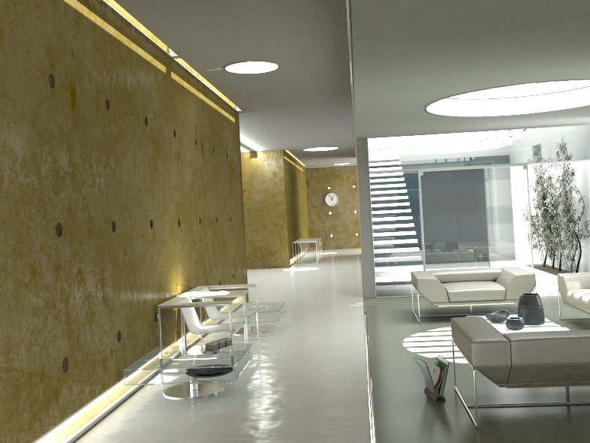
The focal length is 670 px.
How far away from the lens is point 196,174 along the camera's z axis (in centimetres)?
836

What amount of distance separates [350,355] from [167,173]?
8.85ft

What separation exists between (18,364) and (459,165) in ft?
28.3

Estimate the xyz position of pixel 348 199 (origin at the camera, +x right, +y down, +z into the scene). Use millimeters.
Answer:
(2126, -880, 26322)

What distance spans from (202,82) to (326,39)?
245 centimetres

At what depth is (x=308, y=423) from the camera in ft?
15.5

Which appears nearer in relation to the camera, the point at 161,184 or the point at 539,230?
the point at 161,184

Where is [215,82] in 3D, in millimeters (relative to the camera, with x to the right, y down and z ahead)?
(-1064, -1872, 8908)

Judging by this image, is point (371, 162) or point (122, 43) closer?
point (122, 43)

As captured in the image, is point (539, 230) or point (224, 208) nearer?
point (224, 208)

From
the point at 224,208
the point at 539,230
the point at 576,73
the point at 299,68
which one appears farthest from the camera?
the point at 539,230

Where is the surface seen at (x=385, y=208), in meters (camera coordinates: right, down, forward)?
(1.53, -0.22, 11.23)

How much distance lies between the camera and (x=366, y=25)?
441 centimetres

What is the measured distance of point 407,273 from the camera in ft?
36.8

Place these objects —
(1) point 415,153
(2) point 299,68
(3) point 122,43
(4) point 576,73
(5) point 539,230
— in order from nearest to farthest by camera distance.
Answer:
1. (3) point 122,43
2. (4) point 576,73
3. (2) point 299,68
4. (1) point 415,153
5. (5) point 539,230

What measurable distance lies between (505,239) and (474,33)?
6840 millimetres

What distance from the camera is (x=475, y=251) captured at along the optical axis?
36.3 ft

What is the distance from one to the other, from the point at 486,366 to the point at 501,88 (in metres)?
5.31

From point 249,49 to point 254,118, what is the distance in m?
5.14

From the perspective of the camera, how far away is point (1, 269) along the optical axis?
12.3ft

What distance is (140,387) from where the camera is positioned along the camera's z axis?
19.6 ft

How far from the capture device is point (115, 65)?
224 inches

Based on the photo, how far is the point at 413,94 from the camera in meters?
7.17
